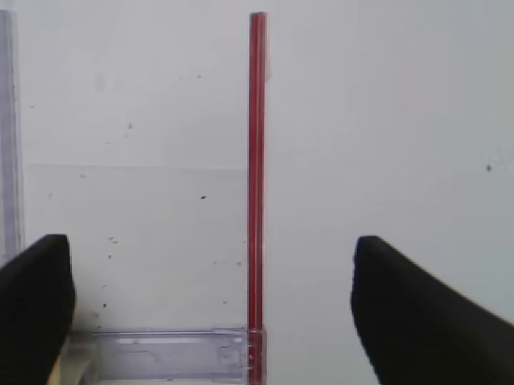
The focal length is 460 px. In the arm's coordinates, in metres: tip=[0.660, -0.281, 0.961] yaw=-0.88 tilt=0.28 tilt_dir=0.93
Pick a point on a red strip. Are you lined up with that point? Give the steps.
Red strip: pixel (257, 168)
Going straight down, the gripper lands at: (230, 164)
Error right in the image ≈ 0.018 m
Error up in the image ≈ -0.003 m
Image right, in the arm's axes = (cos(yaw), sin(yaw)) = (cos(-0.88), sin(-0.88)) = (0.637, -0.771)
Image up, in the arm's axes = (-sin(yaw), cos(yaw)) = (0.771, 0.637)
Move = error right * image right + error up * image up = 0.018 * (0.637, -0.771) + (-0.003) * (0.771, 0.637) = (0.009, -0.016) m
New position = tip + move = (0.660, -0.281) + (0.009, -0.016) = (0.669, -0.297) m
Distance to move = sqrt(0.009^2 + (-0.016)^2) = 0.018 m
Lined up (within 0.02 m)? 0.018 < 0.02, so yes
